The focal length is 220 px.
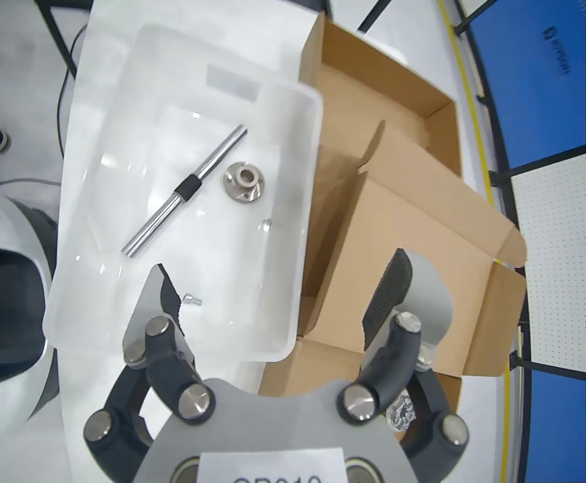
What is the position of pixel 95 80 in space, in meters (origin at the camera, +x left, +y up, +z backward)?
(0.242, 0.199, -0.264)

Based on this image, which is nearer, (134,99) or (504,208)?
(134,99)

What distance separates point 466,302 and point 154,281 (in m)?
0.415

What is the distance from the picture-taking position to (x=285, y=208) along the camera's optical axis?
0.272m

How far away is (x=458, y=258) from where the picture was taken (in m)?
0.322

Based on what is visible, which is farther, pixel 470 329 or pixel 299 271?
pixel 470 329

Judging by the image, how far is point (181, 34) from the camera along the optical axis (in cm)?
21.3

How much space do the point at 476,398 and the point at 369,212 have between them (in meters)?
1.734

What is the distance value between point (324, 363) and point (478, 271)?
28.3 centimetres

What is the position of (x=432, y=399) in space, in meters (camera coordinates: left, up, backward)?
(-0.047, -0.052, -0.066)

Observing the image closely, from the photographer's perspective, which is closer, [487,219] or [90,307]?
[90,307]

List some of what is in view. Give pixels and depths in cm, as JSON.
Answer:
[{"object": "small screw", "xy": [192, 300], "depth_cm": 26.3}]

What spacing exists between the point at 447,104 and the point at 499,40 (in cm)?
181.4

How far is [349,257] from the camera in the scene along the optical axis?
0.263 meters

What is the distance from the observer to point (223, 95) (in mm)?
274

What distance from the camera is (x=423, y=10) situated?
153.7 centimetres

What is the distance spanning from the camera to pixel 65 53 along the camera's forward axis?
18.41 inches

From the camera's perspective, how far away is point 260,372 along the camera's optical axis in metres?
0.283
